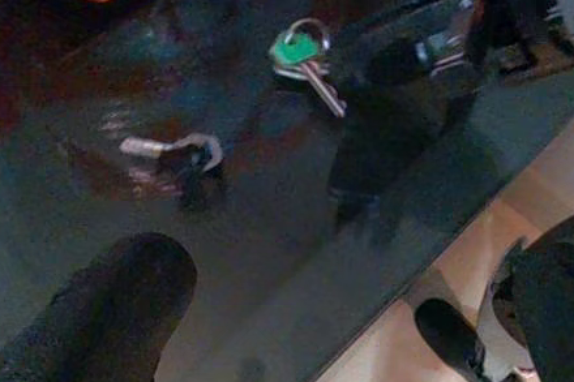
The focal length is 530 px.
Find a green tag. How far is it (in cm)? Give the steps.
Pixel: (298, 51)
Opposite edges: (270, 50), (320, 50)
Apparent size = 320 - 270 = 50 px
Real size ≈ 2.4 cm
Depth = focal length × real size / apparent size = 530 × 2.4 / 50 = 25.4 cm
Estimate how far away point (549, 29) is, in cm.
16.1
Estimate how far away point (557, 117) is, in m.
0.258
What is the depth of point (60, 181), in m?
0.246
